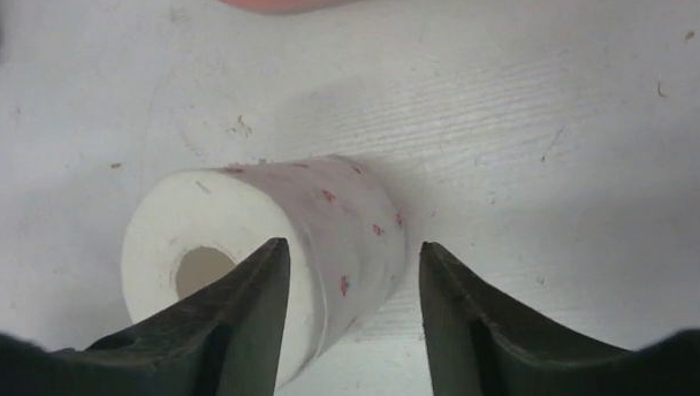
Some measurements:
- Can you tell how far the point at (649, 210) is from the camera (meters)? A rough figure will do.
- 0.25 meters.
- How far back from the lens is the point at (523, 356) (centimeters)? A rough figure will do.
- 6 centimeters.
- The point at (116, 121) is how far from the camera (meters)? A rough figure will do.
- 0.40 meters.
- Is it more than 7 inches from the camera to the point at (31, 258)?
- Yes.
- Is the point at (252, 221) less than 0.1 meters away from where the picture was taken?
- No.
